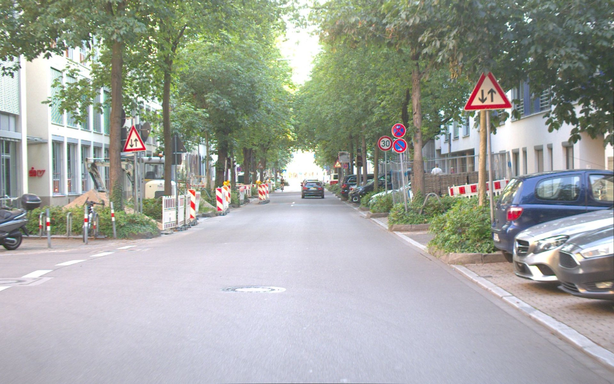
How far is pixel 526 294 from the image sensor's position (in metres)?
14.0

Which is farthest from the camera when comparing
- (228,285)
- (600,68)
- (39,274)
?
(600,68)

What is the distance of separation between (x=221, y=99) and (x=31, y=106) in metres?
12.6

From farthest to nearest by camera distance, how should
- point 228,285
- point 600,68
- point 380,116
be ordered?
point 380,116
point 600,68
point 228,285

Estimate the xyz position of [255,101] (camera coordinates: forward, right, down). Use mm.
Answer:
(56636, -2549, -4444)

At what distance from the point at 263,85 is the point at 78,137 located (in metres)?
9.59

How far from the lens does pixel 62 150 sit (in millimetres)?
47846

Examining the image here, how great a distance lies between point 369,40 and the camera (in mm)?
21112

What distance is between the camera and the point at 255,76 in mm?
54575

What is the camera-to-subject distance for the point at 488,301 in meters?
13.5

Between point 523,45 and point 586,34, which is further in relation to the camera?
point 523,45

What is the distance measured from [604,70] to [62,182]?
31.2 meters

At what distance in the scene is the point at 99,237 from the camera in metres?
27.9

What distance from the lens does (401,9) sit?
64.3 feet

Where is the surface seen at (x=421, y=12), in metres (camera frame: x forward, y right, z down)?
(19.12, 2.02, -3.05)

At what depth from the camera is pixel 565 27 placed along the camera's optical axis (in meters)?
17.7

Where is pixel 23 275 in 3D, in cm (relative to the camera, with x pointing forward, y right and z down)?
(1702, -437, 134)

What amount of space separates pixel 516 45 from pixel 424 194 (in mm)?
18155

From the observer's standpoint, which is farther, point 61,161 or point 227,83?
point 227,83

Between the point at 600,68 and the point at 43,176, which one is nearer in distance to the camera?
the point at 600,68

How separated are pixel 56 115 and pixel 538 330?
128ft

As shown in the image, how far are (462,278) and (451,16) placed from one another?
16.6ft

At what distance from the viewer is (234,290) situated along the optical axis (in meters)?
14.4
